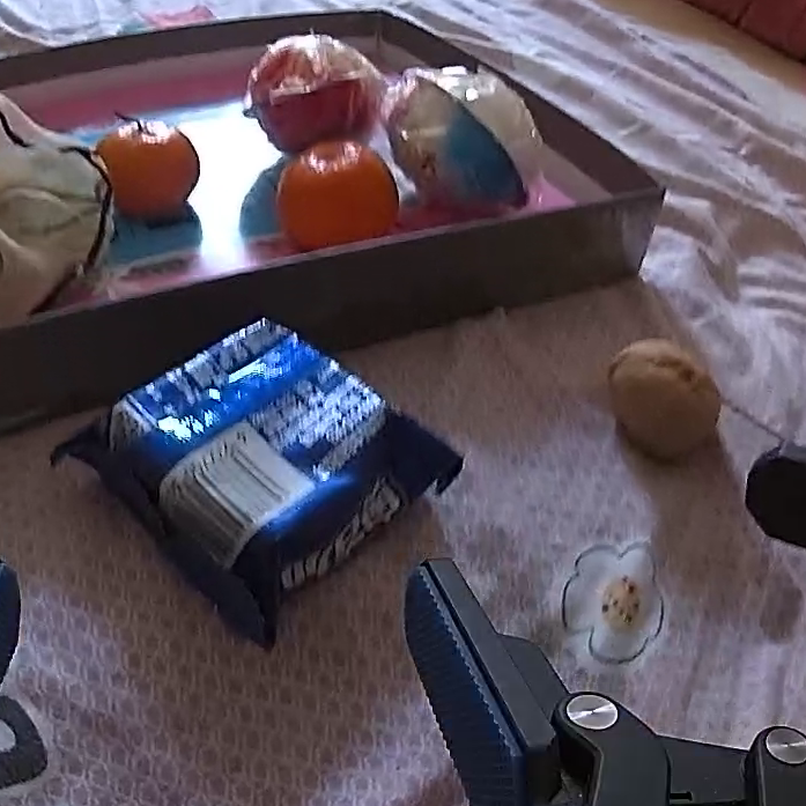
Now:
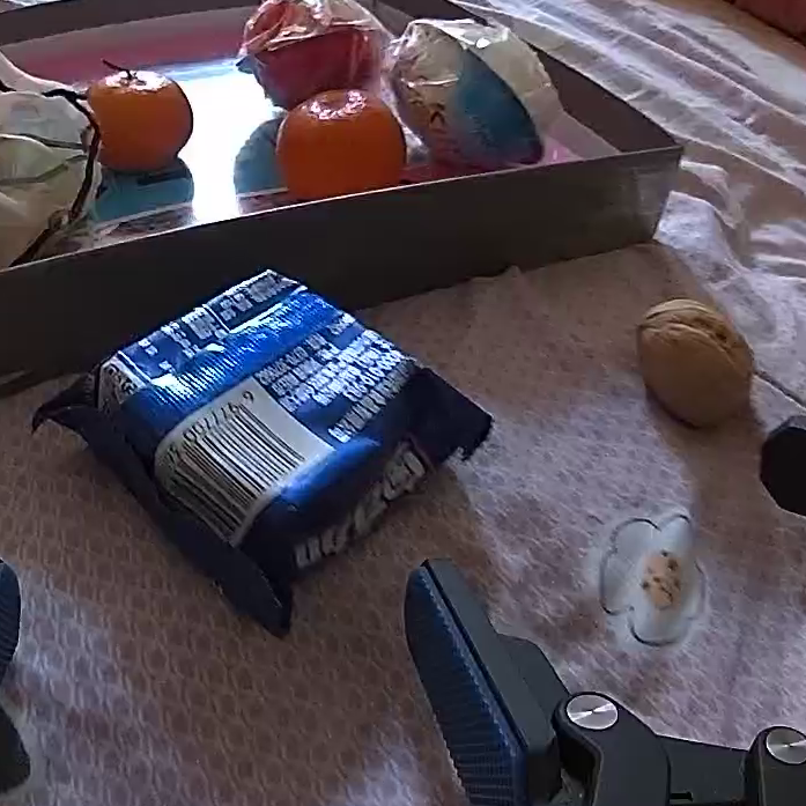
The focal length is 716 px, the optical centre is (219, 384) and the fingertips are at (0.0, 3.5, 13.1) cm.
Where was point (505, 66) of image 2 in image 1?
[492, 117]
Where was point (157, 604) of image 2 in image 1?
[160, 619]
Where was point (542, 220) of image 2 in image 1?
[526, 262]
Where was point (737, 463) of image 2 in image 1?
[701, 494]
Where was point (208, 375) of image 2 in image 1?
[207, 418]
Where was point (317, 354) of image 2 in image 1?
[304, 399]
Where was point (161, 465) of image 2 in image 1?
[164, 497]
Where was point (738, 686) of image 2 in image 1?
[693, 702]
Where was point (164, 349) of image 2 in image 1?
[168, 395]
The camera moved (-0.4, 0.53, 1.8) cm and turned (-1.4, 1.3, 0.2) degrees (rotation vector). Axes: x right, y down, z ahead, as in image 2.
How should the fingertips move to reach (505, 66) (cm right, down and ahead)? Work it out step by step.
In image 1: (492, 117)
Lens distortion: too large to triangulate
Depth by eye ~ 19.8 cm
Right of the camera ~ 9.1 cm
Down from the camera ~ -10.1 cm
From the fingertips = (right, down, depth) - fingertips = (9.1, -10.1, 19.8) - (0.0, 3.5, 13.1) = (9.1, -13.6, 6.7) cm
Between the fingers? no
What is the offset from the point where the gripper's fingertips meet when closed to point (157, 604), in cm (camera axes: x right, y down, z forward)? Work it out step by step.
In image 1: (160, 619)
Lens distortion: small
Corrected for the turn = (160, 619) rotated by (1.4, -1.3, -0.2) degrees = (145, 600)
Parallax in x = 145 - 157 = -12 px
Pixels from centre = 145 - 219 = -74 px
Depth = (focal length * move right - pixels from centre * move ahead) / parallax = (716 * (-0.4) - (-74) * 1.8) / (-12) = (-286.4 - (-133.2)) / (-12) = -153.2 / (-12) = 12.8 cm
Right of the camera ~ -1.1 cm
Down from the camera ~ 4.1 cm
From the fingertips = (right, down, depth) - fingertips = (-1.1, 4.1, 12.8) - (0.0, 3.5, 13.1) = (-1.1, 0.6, -0.3) cm
Between the fingers? yes
